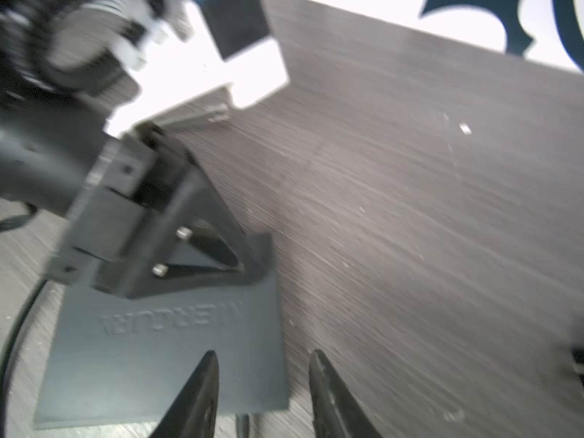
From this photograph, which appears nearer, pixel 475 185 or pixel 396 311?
pixel 396 311

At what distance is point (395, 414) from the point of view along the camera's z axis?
6.23 inches

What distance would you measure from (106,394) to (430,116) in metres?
0.331

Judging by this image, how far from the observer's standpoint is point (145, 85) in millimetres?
112

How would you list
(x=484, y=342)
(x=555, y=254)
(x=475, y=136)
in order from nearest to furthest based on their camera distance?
1. (x=484, y=342)
2. (x=555, y=254)
3. (x=475, y=136)

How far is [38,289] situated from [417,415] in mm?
302

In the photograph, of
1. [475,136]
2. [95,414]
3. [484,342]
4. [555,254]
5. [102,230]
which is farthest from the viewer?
[475,136]

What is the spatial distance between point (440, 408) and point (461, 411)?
0.011 metres

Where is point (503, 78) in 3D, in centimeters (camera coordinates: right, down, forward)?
(20.5, -12.9, 26.8)

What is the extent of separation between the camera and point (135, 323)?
0.508 feet

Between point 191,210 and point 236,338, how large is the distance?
0.279 ft

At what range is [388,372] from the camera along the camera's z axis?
167mm

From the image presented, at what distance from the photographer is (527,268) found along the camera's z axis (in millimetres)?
194

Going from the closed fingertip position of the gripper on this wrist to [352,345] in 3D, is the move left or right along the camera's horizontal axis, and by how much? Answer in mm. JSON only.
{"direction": "right", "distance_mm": 52}

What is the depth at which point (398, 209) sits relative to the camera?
213 mm

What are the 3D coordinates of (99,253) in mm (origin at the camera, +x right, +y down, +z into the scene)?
(-81, 13, 94)

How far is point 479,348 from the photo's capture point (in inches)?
6.82

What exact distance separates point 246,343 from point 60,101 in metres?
0.153

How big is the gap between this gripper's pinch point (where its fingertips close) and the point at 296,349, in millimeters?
86

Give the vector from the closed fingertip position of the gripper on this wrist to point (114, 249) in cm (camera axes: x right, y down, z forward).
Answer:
(-6.4, -3.9, 0.4)

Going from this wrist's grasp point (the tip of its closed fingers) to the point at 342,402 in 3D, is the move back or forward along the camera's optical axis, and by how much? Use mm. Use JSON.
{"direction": "back", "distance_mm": 25}

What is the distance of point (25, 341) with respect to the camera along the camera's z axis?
0.175 m

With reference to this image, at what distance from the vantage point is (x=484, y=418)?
159 millimetres

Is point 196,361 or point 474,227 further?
point 474,227

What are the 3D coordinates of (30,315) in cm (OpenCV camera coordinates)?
(-22.1, 7.7, 18.2)

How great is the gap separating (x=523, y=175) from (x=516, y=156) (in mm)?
17

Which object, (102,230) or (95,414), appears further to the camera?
(95,414)
